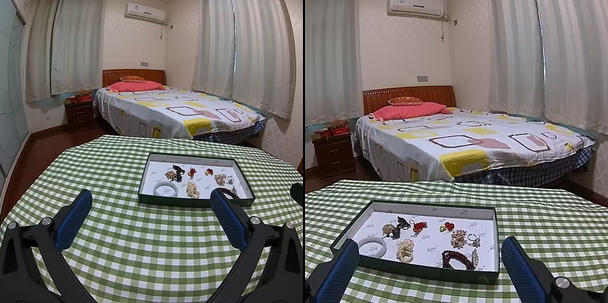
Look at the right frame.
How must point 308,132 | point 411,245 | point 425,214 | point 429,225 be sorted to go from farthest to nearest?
point 308,132, point 425,214, point 429,225, point 411,245

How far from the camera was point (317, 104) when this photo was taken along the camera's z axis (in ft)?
6.685

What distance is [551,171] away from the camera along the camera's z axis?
117.7 centimetres

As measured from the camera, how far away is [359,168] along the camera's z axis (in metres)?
2.296

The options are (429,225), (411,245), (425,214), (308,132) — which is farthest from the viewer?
(308,132)

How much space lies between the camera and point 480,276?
29.0 centimetres

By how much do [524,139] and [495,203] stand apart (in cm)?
73.9

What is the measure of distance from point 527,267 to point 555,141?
138.7 centimetres

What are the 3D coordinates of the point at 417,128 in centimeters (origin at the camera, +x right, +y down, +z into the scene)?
(-27.2, -16.6, 143.8)

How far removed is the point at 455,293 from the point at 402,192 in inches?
15.93

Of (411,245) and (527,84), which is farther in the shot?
(527,84)

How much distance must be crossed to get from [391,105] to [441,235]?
2.267 metres

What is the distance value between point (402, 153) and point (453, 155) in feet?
1.191

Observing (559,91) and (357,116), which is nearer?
(559,91)

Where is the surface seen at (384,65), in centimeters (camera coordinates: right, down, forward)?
(-93.3, -121.2, 254.5)

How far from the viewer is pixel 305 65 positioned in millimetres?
1811

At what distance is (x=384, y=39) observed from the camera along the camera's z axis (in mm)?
2443

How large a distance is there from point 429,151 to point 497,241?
0.546 metres

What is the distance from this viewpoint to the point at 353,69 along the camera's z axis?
2.189 meters

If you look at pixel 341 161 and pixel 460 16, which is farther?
pixel 460 16

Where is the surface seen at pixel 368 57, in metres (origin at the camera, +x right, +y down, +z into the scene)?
(-1.111, -1.316, 2.383)

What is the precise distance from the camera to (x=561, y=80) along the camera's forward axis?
1597 mm

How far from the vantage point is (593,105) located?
137.8cm
